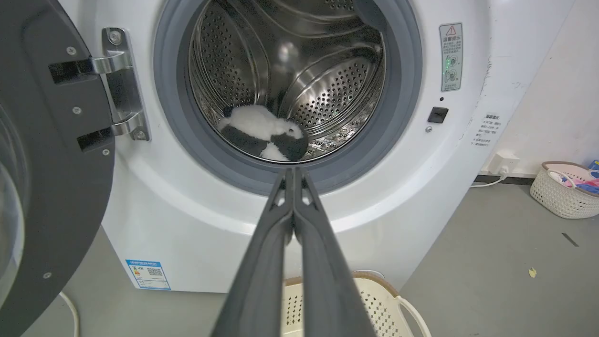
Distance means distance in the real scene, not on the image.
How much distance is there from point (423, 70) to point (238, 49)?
0.495 m

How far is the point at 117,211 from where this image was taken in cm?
37.4

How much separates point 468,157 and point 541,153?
3.585 ft

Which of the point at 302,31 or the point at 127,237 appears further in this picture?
the point at 302,31

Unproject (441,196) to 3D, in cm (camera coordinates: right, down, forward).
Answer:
(23.1, 4.6, 38.1)

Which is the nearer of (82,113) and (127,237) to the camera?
(82,113)

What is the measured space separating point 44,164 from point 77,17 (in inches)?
6.13

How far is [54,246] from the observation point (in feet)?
0.812

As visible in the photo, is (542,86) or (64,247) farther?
(542,86)

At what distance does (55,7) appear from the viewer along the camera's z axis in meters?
0.186

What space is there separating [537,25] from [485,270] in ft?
2.336

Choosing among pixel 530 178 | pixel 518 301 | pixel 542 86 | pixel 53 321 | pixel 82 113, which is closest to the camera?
pixel 82 113

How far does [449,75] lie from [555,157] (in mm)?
1262

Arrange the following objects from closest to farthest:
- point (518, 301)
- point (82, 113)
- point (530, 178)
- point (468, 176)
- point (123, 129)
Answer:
1. point (82, 113)
2. point (123, 129)
3. point (468, 176)
4. point (518, 301)
5. point (530, 178)

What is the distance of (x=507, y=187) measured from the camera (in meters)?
1.070

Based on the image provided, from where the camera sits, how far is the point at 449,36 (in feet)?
0.867

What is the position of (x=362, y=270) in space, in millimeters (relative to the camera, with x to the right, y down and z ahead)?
(129, 212, 488)

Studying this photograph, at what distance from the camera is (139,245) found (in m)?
0.424

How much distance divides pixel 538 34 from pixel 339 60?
1.477 ft

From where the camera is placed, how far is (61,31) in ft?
0.638

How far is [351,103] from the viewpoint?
69.2cm

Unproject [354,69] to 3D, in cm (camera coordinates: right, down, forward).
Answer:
(15.3, -28.1, 65.3)

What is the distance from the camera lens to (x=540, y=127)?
94.0 centimetres
